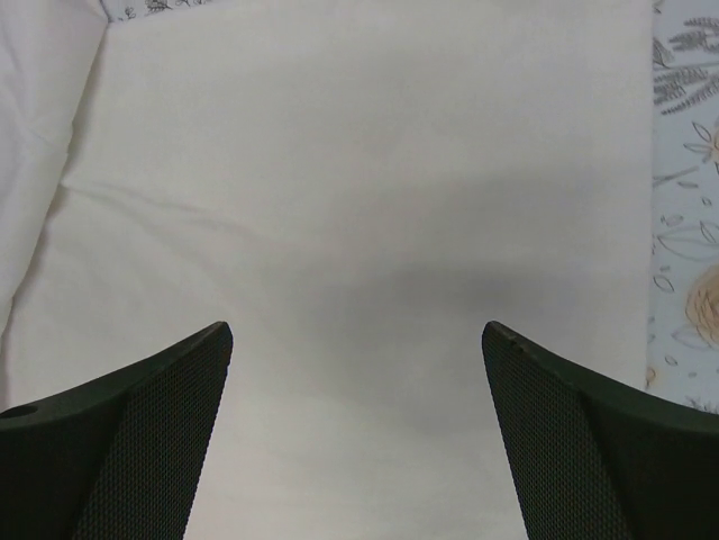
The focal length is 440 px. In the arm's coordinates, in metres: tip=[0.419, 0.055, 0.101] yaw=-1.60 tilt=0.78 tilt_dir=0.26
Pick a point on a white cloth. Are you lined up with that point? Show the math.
White cloth: pixel (351, 180)
Where the gripper would land, going straight down: (403, 289)
Offset right in the image ≈ -0.028 m
Offset up in the image ≈ 0.056 m
Image right, in the arm's axes = (cos(yaw), sin(yaw)) = (cos(-1.60), sin(-1.60)) = (-0.029, -1.000)
Image up, in the arm's axes = (-sin(yaw), cos(yaw)) = (1.000, -0.029)
Move = offset right × image right + offset up × image up = -0.028 × (-0.029, -1.000) + 0.056 × (1.000, -0.029) = (0.057, 0.026) m
New position = tip + move = (0.419, 0.055) + (0.057, 0.026) = (0.476, 0.081) m
Length of the move = √(0.057² + 0.026²) = 0.063 m
Lined up (within 0.02 m)? 0.063 ≥ 0.02, so no
